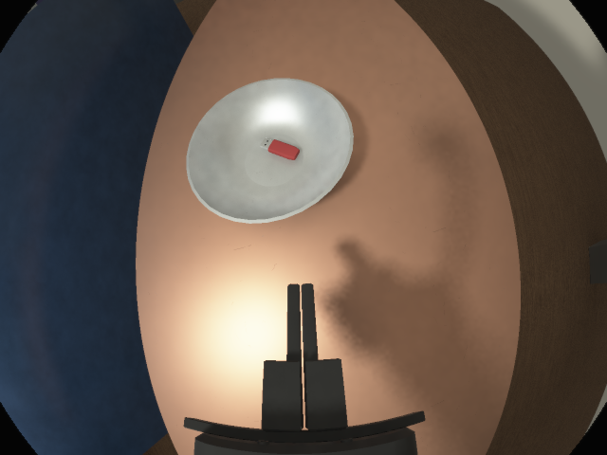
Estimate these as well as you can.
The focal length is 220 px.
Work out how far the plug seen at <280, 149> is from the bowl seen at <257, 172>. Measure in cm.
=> 3.6 centimeters
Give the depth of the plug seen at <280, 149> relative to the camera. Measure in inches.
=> 9.0 inches
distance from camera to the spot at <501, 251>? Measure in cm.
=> 19.2 centimeters
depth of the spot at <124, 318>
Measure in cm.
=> 42.7 centimeters
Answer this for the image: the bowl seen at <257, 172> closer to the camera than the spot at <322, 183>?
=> no
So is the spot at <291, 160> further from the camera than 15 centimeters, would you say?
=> yes
